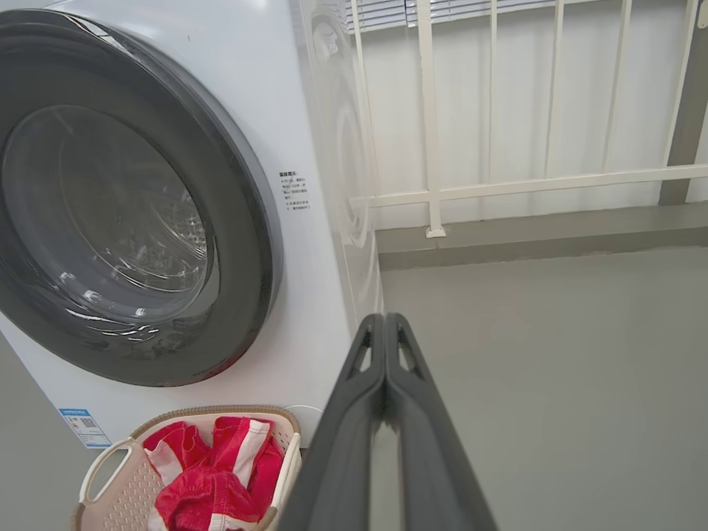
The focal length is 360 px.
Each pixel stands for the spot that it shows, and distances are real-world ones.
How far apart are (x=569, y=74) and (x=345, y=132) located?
108.8 cm

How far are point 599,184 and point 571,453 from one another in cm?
107.5

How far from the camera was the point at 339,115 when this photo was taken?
58.3 cm

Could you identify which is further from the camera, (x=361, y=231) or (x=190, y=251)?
(x=361, y=231)

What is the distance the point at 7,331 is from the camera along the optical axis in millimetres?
622

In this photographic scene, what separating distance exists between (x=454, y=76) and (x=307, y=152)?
1.152 meters

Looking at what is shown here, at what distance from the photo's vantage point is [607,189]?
4.633 feet

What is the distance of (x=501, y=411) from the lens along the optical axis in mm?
690

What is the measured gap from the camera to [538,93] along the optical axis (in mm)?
1315

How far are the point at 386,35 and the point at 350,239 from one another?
1057 mm

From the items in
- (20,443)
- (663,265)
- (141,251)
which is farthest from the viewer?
(663,265)

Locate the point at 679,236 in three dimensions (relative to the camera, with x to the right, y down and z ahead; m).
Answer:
(1.110, -0.103, 1.169)

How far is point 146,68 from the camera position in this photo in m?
0.374

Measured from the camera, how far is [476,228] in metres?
1.457

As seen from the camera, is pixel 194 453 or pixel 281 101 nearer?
pixel 281 101

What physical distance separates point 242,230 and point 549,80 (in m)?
1.342

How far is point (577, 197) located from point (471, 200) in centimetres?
42.2

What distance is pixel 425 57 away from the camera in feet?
3.921

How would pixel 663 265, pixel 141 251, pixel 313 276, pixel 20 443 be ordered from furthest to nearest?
pixel 663 265, pixel 20 443, pixel 141 251, pixel 313 276

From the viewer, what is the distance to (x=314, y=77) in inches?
17.48

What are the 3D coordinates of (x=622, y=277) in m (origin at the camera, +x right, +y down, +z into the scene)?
(0.837, 0.036, 1.080)

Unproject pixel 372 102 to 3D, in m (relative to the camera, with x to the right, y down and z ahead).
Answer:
(0.069, -0.613, 1.411)

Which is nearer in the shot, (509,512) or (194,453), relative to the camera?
(509,512)
